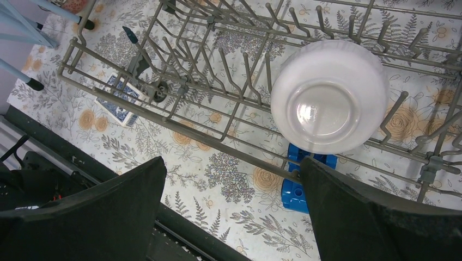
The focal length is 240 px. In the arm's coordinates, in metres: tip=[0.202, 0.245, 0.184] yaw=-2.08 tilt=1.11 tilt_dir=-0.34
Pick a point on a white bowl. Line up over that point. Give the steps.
White bowl: pixel (329, 93)
Going straight down, the gripper lands at: (278, 172)
Gap right in the image ~ 0.064 m
Gap up in the image ~ 0.058 m
Image right, in the arm's axes = (cos(yaw), sin(yaw)) = (cos(-2.08), sin(-2.08)) = (-0.487, -0.873)
Image up, in the arm's axes = (-sin(yaw), cos(yaw)) = (0.873, -0.487)
Move = gap right * image right + gap up * image up = 0.064 * (-0.487, -0.873) + 0.058 * (0.873, -0.487) = (0.019, -0.084) m
New position = tip + move = (0.202, 0.245) + (0.019, -0.084) = (0.221, 0.161) m
Distance to move = sqrt(0.019**2 + (-0.084)**2) = 0.086 m
Lined up already (within 0.02 m)? 0.086 >= 0.02, so no
